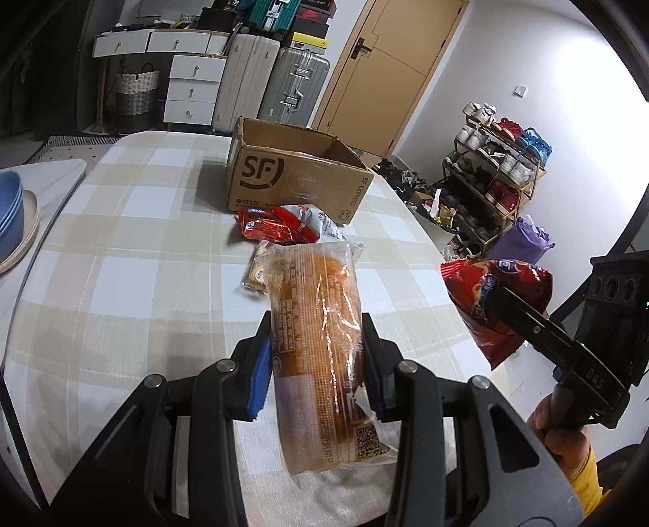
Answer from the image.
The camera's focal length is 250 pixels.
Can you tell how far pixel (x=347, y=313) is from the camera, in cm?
About 9.9 centimeters from the camera.
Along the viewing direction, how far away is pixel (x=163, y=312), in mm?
Roughly 207 millimeters.
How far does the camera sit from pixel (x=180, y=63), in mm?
It's 1116 millimeters away.
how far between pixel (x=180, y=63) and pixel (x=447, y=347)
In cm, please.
My estimate is 201.0 centimeters.
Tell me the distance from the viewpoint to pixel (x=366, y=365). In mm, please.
It's 84 millimeters away.
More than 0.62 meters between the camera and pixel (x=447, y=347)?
No.
